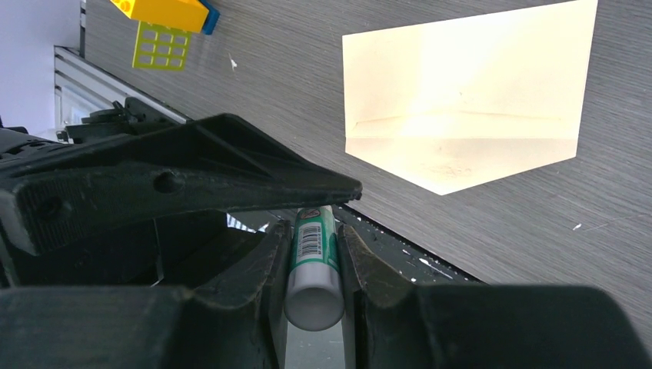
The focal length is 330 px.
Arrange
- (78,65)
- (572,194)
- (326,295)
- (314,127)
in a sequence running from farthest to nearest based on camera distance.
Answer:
1. (78,65)
2. (314,127)
3. (572,194)
4. (326,295)

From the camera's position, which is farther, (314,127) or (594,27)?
(314,127)

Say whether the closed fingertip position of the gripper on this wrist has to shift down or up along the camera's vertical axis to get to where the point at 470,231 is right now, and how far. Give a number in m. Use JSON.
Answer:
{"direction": "down", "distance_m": 0.026}

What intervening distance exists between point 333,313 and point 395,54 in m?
0.302

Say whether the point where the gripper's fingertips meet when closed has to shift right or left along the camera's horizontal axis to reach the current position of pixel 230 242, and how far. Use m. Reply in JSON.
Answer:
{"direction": "left", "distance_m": 0.047}

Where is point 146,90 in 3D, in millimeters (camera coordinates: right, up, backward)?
(-277, 155, -521)

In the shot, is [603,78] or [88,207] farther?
[603,78]

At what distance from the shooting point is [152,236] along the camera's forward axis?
0.147 metres

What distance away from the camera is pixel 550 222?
1.023 ft

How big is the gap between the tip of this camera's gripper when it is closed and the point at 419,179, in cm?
23.7

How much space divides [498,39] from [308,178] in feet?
0.837

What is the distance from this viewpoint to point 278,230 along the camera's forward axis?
127 mm

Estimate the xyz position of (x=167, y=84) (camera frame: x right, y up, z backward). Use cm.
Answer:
(-23.3, 15.6, -49.8)

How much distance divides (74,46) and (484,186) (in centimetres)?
75.4

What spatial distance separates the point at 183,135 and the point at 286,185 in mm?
49

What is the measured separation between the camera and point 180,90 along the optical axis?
48.8 centimetres

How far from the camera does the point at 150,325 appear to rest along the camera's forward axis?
0.033 meters

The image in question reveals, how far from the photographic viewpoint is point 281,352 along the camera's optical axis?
103 millimetres

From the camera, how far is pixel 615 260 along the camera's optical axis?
296 millimetres

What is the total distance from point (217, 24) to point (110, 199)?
0.394 metres

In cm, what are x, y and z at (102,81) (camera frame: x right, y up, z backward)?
(-37.6, 18.3, -56.4)

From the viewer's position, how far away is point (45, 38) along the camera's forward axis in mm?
589

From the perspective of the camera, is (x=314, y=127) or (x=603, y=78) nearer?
(x=603, y=78)

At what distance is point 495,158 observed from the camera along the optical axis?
318 mm

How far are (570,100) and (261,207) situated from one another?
0.291m

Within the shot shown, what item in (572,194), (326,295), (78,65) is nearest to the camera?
(326,295)

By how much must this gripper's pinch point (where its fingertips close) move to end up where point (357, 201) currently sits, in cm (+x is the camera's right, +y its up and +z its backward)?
(4.5, 0.2, -25.2)
